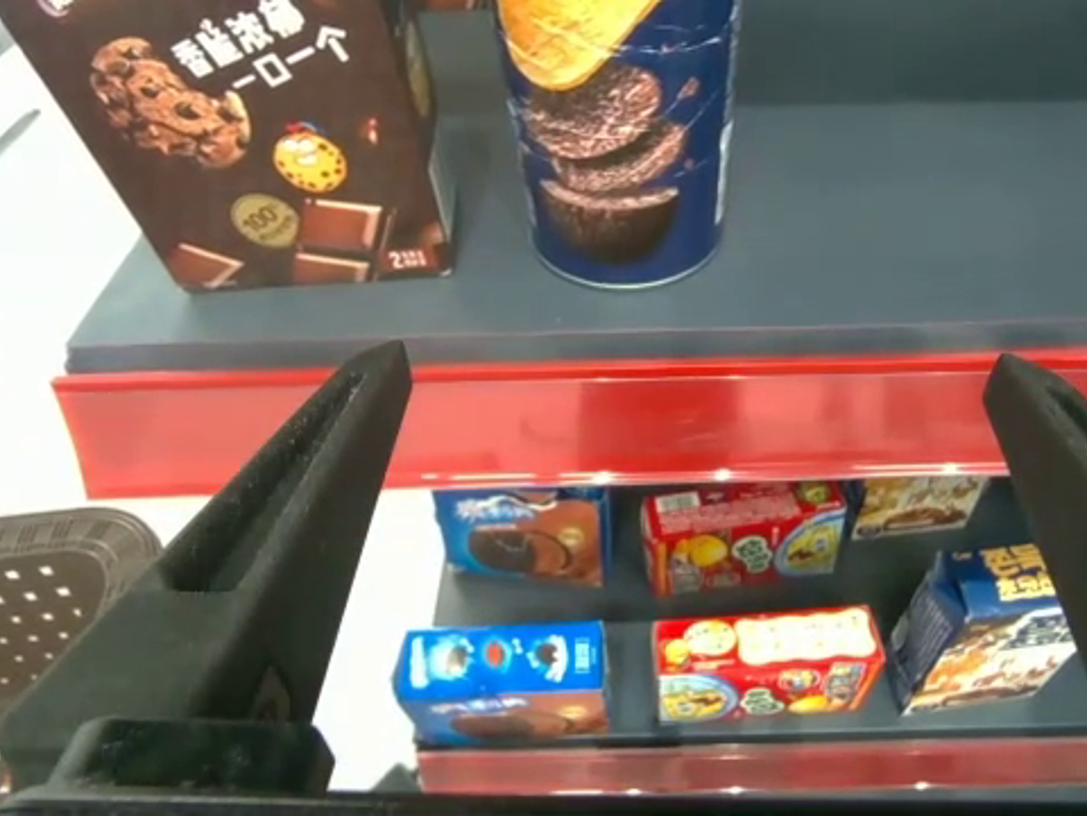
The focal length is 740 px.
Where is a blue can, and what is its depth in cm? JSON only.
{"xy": [617, 64], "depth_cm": 15.6}
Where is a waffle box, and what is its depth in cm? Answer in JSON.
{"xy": [247, 105], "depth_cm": 16.3}
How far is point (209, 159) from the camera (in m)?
0.172
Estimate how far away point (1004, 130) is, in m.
0.257
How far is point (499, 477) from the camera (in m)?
0.207
